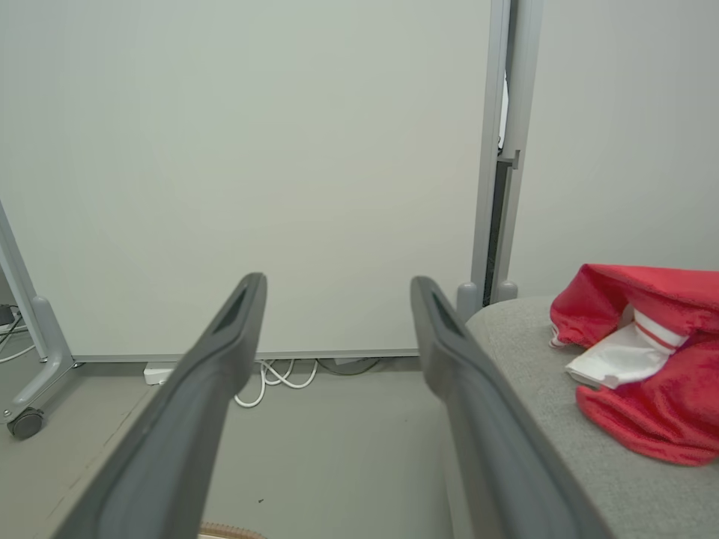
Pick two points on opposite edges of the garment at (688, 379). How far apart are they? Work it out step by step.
Actual span: about 13.4 cm
Endpoints: (681, 464), (697, 271)
Span in pixels = sqrt((697 - 681)^2 + (464 - 271)^2) = 194 px
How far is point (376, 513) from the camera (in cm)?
57.4
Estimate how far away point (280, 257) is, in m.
0.747
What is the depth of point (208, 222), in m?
0.726
